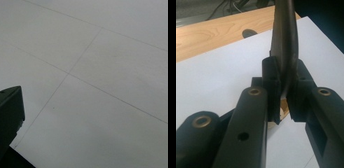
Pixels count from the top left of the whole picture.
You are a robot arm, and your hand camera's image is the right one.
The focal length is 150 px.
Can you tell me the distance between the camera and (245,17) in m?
0.453

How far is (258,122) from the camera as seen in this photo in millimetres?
60

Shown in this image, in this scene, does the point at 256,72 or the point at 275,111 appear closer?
the point at 275,111

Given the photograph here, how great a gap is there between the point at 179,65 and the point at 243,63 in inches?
4.92

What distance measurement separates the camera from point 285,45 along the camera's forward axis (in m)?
0.080

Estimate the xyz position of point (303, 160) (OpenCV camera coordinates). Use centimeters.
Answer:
(8.3, 14.5, 28.0)

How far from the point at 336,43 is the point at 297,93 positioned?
542 millimetres

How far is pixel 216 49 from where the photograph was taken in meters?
0.338

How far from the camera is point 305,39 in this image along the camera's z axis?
46.3cm

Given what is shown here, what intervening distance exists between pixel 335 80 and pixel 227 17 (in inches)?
13.84

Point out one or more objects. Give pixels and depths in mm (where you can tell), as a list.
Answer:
- dark blade (284, 52): 82 mm
- tan holder (282, 112)

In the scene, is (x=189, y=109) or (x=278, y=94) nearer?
(x=278, y=94)

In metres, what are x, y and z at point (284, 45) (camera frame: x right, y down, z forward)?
(0.013, -0.021, 0.081)

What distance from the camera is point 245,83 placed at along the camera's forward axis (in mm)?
321

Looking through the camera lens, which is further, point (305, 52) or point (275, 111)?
point (305, 52)

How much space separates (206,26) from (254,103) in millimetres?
374

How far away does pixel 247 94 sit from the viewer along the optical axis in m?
0.079

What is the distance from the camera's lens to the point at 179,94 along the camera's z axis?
0.268 m
